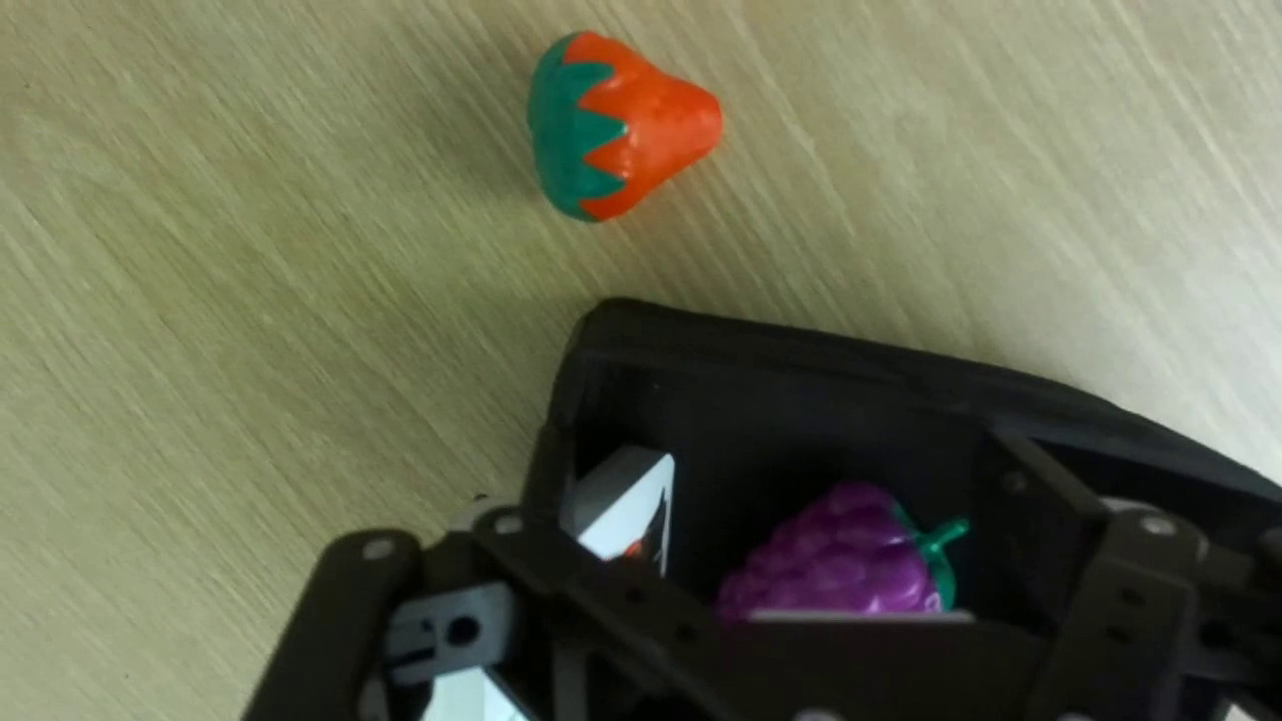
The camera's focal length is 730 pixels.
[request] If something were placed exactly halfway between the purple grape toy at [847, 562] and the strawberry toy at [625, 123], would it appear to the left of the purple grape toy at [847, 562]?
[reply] Yes
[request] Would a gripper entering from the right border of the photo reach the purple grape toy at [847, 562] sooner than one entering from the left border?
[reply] Yes
